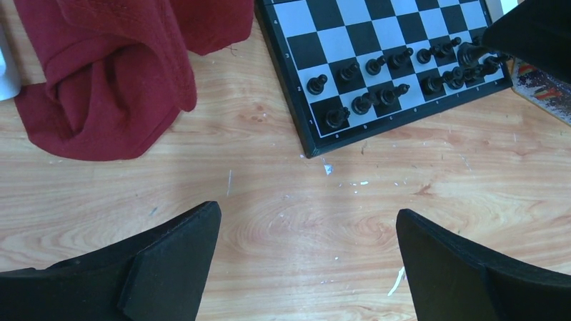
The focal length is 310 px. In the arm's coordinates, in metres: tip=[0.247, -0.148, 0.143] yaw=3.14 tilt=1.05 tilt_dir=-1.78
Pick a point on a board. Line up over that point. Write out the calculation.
Board: pixel (324, 33)
Where the gripper would land: (257, 215)
Gap right in the picture: about 0.052 m
Gap up in the picture: about 0.171 m
Picture right, in the arm's axes = (cos(yaw), sin(yaw)) = (cos(3.14), sin(3.14)) = (-1.000, 0.002)
Picture up, in the arm's axes = (-sin(yaw), cos(yaw)) = (-0.002, -1.000)
Move = gap right * picture right + gap up * picture up = 0.052 * (-1.000, 0.002) + 0.171 * (-0.002, -1.000) = (-0.052, -0.171) m
New position = tip + move = (0.247, -0.148) + (-0.052, -0.171) = (0.195, -0.319) m
Length of the move = sqrt((-0.052)^2 + (-0.171)^2) = 0.179 m
Lined up to begin with (within 0.02 m)? 0.179 >= 0.02, so no
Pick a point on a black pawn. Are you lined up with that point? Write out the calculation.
Black pawn: pixel (316, 82)
Where the gripper would land: (257, 215)
Gap right in the picture: about 0.041 m
Gap up in the picture: about 0.115 m
Picture right, in the arm's axes = (cos(yaw), sin(yaw)) = (cos(3.14), sin(3.14)) = (-1.000, 0.002)
Picture up, in the arm's axes = (-sin(yaw), cos(yaw)) = (-0.002, -1.000)
Move = gap right * picture right + gap up * picture up = 0.041 * (-1.000, 0.002) + 0.115 * (-0.002, -1.000) = (-0.041, -0.115) m
New position = tip + move = (0.247, -0.148) + (-0.041, -0.115) = (0.206, -0.263) m
Length of the move = sqrt((-0.041)^2 + (-0.115)^2) = 0.122 m
Lined up (within 0.02 m)? 0.122 >= 0.02, so no
